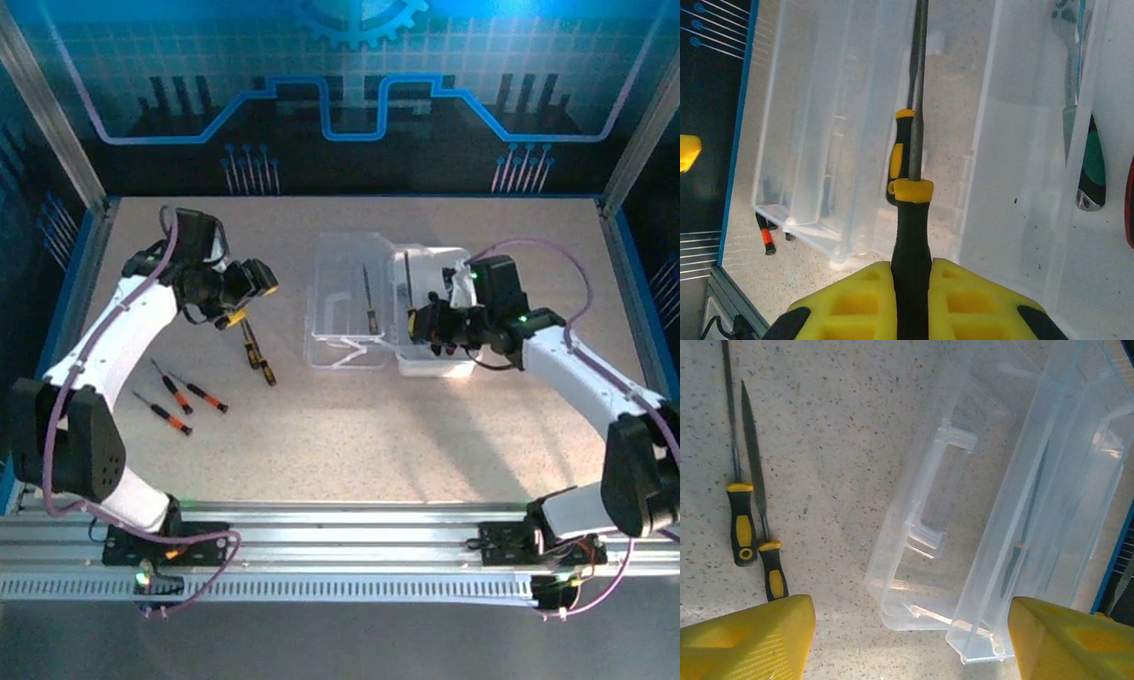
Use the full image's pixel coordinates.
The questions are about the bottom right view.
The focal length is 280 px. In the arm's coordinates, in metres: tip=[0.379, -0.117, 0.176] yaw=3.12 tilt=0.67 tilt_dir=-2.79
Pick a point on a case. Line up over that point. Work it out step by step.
Case: pixel (999, 517)
Going straight down, the gripper lands at: (792, 512)
Error right in the image ≈ 0.102 m
Error up in the image ≈ 0.006 m
Image right, in the arm's axes = (cos(yaw), sin(yaw)) = (cos(3.12), sin(3.12)) = (-1.000, 0.022)
Image up, in the arm's axes = (-sin(yaw), cos(yaw)) = (-0.022, -1.000)
Move = error right × image right + error up × image up = 0.102 × (-1.000, 0.022) + 0.006 × (-0.022, -1.000) = (-0.102, -0.004) m
New position = tip + move = (0.379, -0.117) + (-0.102, -0.004) = (0.277, -0.121) m
Length of the move = √((-0.102)² + (-0.004)²) = 0.102 m
Lined up before moving (within 0.02 m)? 0.102 ≥ 0.02, so no
